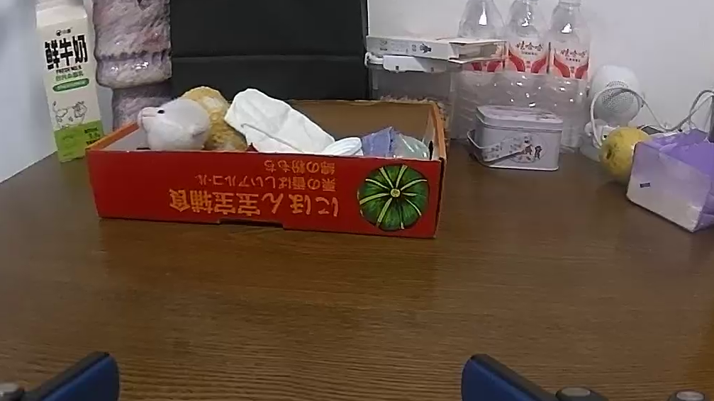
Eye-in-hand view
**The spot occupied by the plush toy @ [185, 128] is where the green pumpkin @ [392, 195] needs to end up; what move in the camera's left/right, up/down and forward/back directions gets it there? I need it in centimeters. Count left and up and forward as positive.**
(17.6, 6.2, 2.6)

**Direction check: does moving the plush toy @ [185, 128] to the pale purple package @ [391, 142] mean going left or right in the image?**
right

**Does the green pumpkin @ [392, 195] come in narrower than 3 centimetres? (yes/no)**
No.

